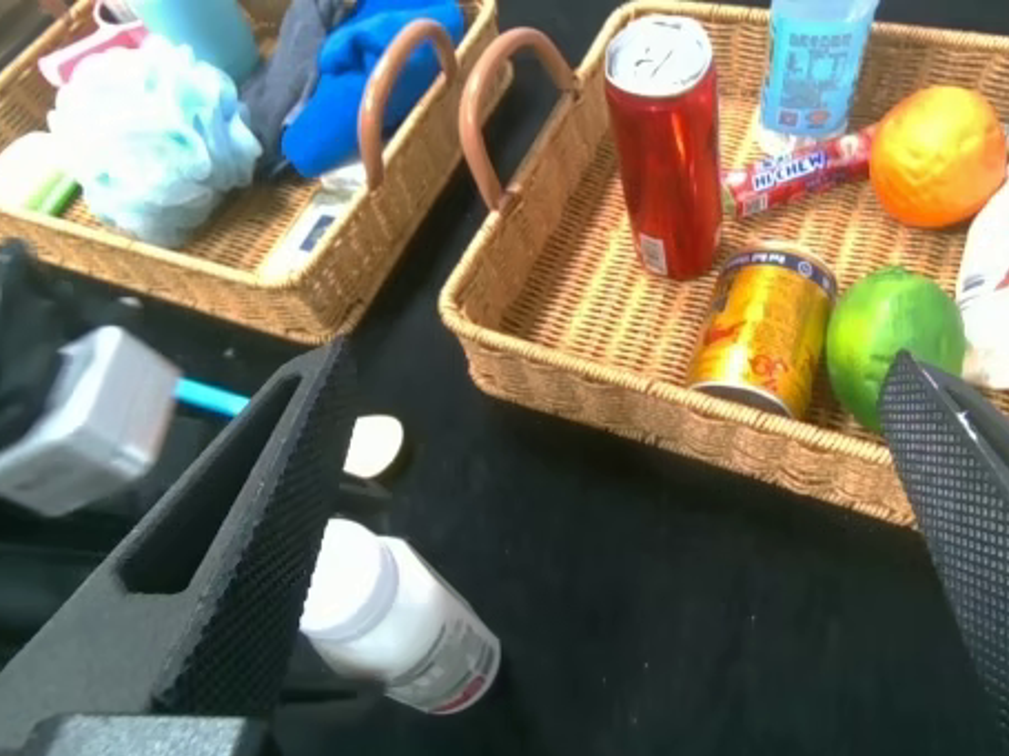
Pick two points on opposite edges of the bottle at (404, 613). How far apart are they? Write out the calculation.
True size ≈ 4.8 cm
Endpoints: (374, 681), (427, 564)
Size in the image = √((427 − 374)² + (681 − 564)²) = 128 px
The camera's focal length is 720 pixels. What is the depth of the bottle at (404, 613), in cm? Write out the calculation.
Depth = focal length × true size ÷ size in the image = 720 × 4.8 ÷ 128 = 27.0 cm
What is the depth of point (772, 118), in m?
0.468
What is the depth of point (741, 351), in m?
0.356
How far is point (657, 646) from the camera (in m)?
0.359
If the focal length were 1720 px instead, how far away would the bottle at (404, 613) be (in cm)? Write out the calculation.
Depth = focal length × true size ÷ size in the image = 1720 × 4.8 ÷ 128 = 64.5 cm
